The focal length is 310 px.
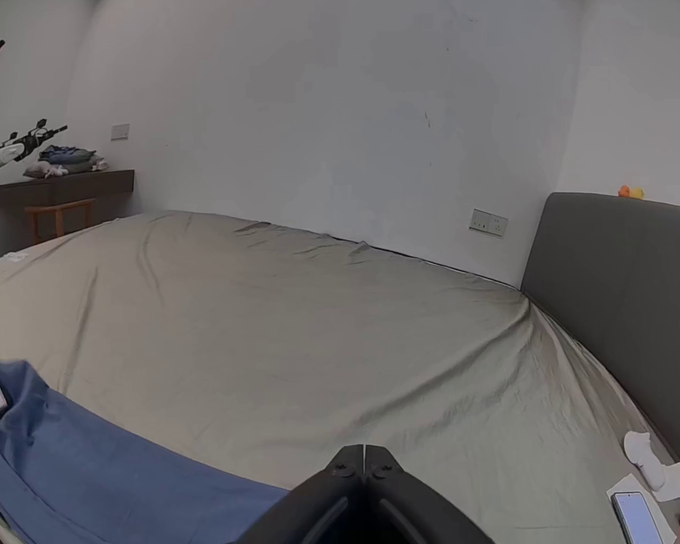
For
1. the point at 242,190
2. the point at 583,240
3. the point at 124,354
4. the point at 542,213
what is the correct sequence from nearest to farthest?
the point at 124,354 → the point at 583,240 → the point at 542,213 → the point at 242,190

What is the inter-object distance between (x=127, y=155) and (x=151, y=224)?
79.7cm

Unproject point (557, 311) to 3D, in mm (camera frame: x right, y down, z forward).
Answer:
(804, 120, 941)

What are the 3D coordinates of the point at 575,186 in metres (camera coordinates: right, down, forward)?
(1.006, -0.424, 1.058)

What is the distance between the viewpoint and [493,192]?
1.302 metres

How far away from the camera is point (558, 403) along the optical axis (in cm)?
44.7

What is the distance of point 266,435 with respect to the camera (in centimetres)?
31.5

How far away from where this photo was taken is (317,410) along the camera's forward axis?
37.2cm

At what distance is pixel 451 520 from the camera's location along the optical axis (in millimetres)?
53

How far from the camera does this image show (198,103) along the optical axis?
1.422m

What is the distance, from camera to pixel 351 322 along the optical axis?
63.8 cm

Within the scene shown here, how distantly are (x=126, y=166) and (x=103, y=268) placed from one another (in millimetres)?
1313

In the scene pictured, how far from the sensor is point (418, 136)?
4.278 feet

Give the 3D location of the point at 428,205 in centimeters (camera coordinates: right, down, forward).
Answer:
(40.5, -31.7, 137.7)

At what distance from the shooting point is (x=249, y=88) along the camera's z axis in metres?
1.366

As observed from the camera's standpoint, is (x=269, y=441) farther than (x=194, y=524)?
Yes

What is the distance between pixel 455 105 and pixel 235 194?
3.764 ft

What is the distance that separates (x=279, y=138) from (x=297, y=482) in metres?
1.465

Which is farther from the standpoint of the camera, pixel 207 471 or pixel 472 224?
pixel 472 224

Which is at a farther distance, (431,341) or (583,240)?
(583,240)

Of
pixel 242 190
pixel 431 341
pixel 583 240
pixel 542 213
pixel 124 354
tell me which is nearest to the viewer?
pixel 124 354

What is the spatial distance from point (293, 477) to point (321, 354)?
25.1cm

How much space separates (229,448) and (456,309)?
0.724m
